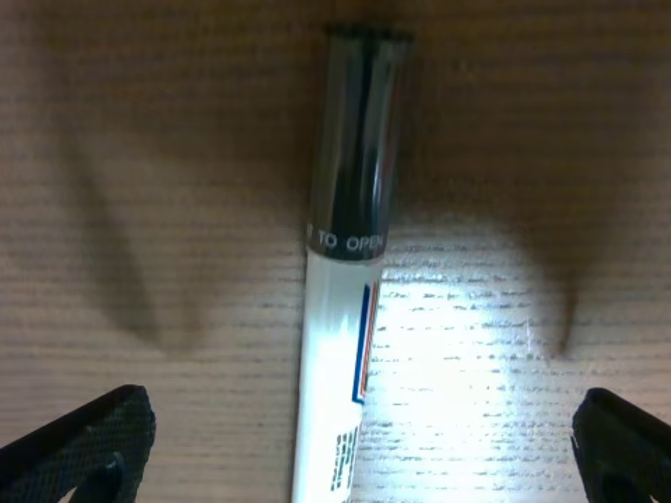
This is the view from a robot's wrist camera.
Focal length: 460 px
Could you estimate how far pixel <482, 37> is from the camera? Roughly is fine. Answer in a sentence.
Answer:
I'd estimate 8 cm.
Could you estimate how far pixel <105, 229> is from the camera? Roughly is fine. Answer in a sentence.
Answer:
I'd estimate 10 cm.
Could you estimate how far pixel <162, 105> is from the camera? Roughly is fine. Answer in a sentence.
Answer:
I'd estimate 9 cm.
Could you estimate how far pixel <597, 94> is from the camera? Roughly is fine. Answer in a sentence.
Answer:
I'd estimate 8 cm.
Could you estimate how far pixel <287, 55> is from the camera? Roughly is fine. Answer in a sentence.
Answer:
I'd estimate 8 cm.
